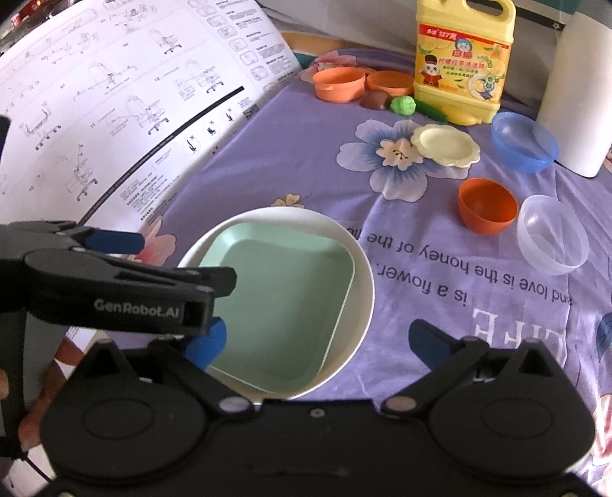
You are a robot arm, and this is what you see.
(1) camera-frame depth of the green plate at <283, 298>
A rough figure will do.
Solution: 24 centimetres, roughly.
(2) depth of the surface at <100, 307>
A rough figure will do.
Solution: 8 centimetres, roughly.
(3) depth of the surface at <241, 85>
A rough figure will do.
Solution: 48 centimetres, roughly.
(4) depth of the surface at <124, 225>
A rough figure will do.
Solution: 35 centimetres, roughly.
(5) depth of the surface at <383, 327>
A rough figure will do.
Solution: 23 centimetres, roughly.
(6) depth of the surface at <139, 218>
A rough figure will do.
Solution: 36 centimetres, roughly.
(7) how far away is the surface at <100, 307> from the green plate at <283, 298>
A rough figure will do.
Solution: Estimated: 17 centimetres.
